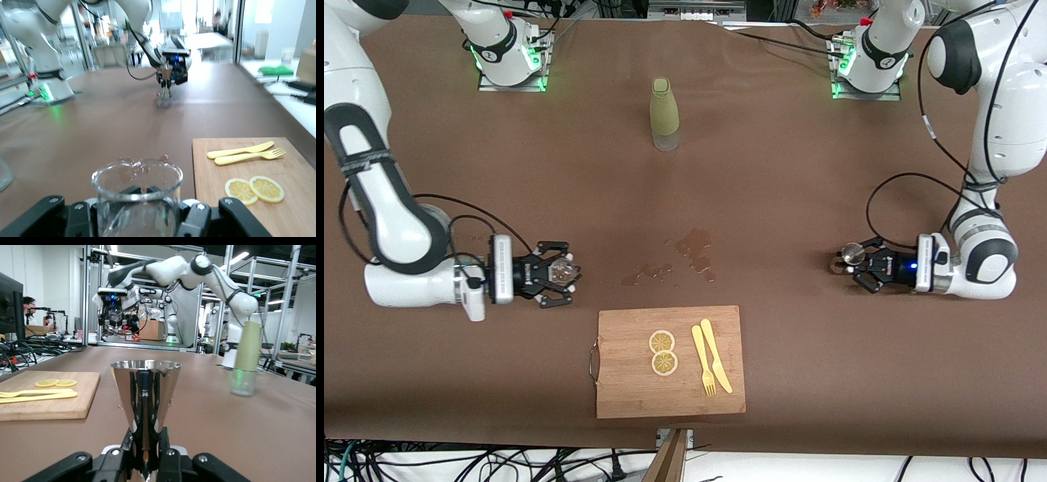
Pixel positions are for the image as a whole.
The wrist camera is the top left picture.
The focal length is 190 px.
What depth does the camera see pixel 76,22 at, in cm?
Around 142.0 centimetres.
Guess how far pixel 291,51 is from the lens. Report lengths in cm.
The camera is 116.6 centimetres from pixel 291,51.
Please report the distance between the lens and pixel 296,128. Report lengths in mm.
Around 546 millimetres.
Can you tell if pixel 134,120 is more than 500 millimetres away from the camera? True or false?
True.
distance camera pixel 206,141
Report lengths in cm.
49.7 centimetres, roughly.
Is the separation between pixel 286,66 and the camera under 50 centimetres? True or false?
False.
